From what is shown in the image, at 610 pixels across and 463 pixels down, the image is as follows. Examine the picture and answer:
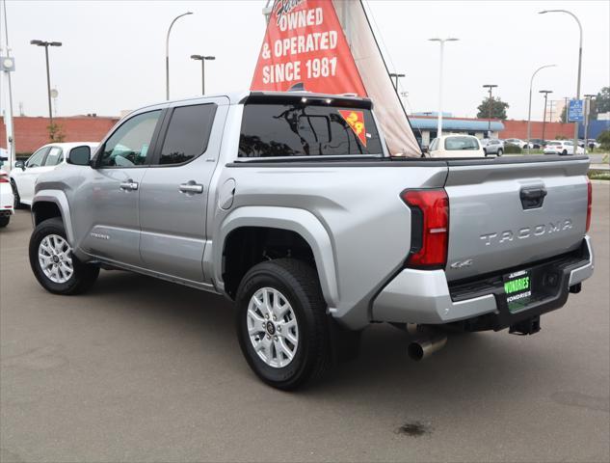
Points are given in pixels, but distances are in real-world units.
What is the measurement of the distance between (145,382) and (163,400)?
35 cm

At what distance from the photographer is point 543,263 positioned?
3932mm

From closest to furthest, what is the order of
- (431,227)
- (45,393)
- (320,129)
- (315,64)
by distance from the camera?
(431,227)
(45,393)
(320,129)
(315,64)

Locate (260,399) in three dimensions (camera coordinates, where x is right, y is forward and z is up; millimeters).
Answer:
(-278, 3910, -1054)

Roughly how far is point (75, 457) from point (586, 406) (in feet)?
9.72

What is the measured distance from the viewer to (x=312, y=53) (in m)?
10.1

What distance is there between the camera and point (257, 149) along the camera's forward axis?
4.62 metres

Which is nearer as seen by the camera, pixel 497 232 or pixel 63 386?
pixel 497 232

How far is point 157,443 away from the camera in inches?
131

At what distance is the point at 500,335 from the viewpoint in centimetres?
526

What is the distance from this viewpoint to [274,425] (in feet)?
11.7

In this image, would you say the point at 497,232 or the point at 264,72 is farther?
the point at 264,72

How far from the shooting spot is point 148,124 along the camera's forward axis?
5316mm

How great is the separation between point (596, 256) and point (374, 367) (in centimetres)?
551

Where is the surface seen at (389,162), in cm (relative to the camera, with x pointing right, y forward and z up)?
(45, 332, 37)

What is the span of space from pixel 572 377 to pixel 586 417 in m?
0.65

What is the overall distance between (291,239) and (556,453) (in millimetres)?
2012

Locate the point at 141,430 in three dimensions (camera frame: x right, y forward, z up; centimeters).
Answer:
(-91, 346, -110)

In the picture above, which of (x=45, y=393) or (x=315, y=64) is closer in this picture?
(x=45, y=393)

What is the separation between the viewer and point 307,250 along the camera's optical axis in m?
4.21

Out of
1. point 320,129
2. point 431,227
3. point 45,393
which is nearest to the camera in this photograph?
point 431,227

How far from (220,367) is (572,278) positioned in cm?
246

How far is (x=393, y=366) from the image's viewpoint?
14.9 feet
